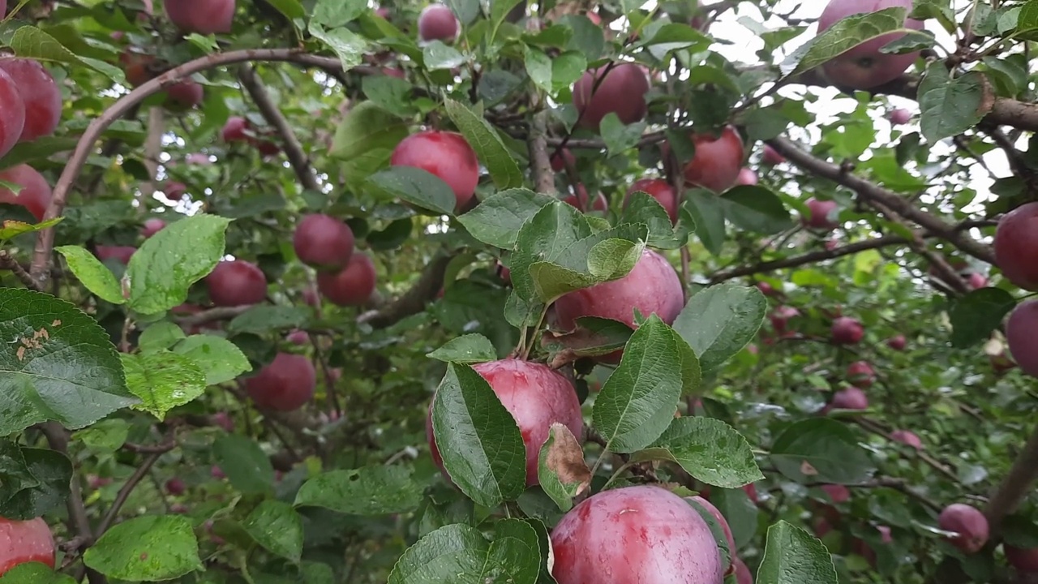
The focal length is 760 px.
Q: In this image, is the ripe red apple @ column 525, row 406 narrower than 40 mm? Write 1 for yes and 0 for no.
A: 0
Q: How far is the ripe red apple @ column 525, row 406 to the green leaf @ column 478, row 439? Report lengths in mm.
A: 34 mm
Q: Depth reading at the green leaf @ column 478, row 439? Report lengths in mm.
A: 338 mm
